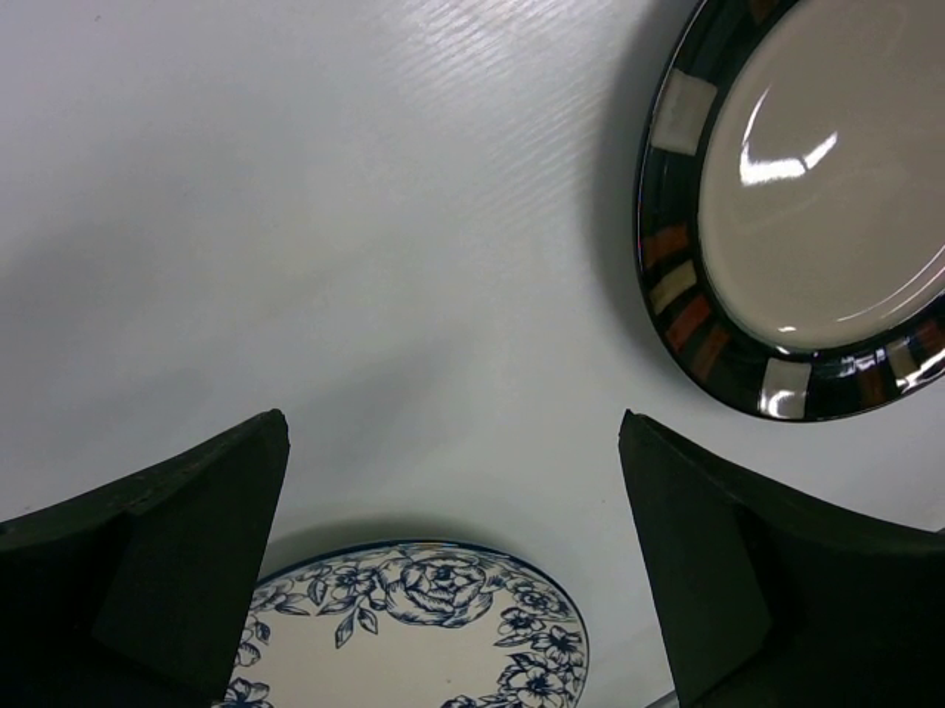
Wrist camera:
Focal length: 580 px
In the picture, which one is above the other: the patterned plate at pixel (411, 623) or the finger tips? the finger tips
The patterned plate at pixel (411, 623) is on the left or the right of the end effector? left
